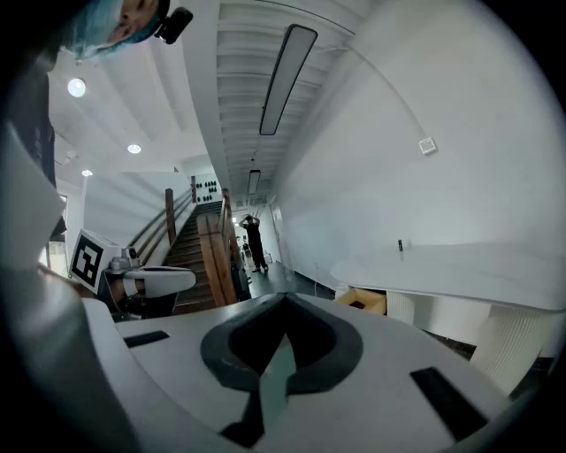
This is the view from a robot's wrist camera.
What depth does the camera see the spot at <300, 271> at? Approx. 2.832 metres
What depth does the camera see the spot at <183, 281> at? Approx. 0.152 metres
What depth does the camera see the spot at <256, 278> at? Approx. 3.484 metres
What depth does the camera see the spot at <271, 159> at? Approx. 2.547 metres
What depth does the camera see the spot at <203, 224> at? Approx. 0.922 metres
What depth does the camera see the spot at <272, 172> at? Approx. 3.101 metres
